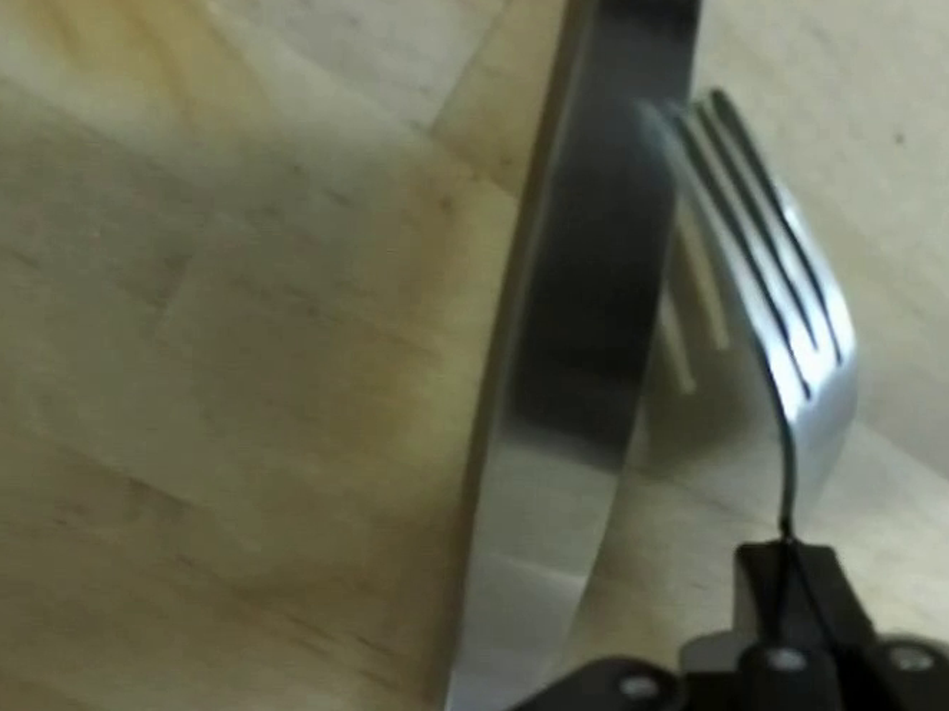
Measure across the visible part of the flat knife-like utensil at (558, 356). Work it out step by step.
Real size ≈ 2.4 cm
Endpoints: (491, 343), (646, 374)
Size in pixels = √((646 - 491)² + (374 - 343)²) = 158 px
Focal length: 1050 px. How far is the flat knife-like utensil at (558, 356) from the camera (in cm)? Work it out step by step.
Depth = focal length · real size / size in pixels = 1050 · 2.4 / 158 = 15.9 cm
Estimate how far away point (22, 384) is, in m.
0.156
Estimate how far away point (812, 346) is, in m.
0.154
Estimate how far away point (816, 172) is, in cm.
15.2
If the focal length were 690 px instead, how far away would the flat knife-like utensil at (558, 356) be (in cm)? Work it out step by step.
Depth = focal length · real size / size in pixels = 690 · 2.4 / 158 = 10.5 cm
